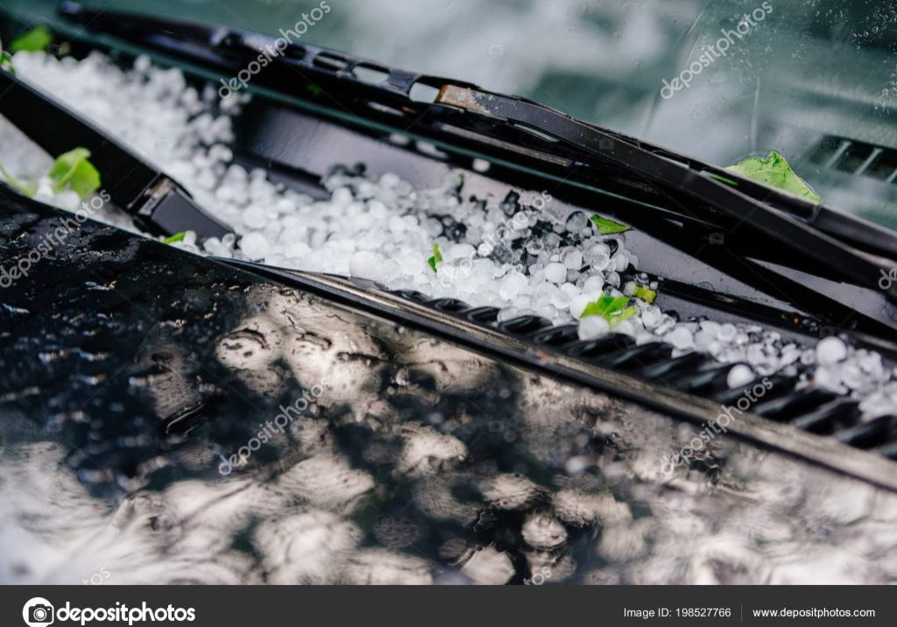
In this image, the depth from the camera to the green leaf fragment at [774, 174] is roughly 17.7 inches.
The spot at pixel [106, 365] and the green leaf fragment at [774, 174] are 12.5 inches apart.
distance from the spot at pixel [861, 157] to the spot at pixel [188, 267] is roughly 13.5 inches
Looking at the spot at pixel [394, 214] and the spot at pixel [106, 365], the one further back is the spot at pixel [394, 214].
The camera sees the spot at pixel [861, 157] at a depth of 19.1 inches.
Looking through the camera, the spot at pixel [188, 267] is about 16.1 inches away.
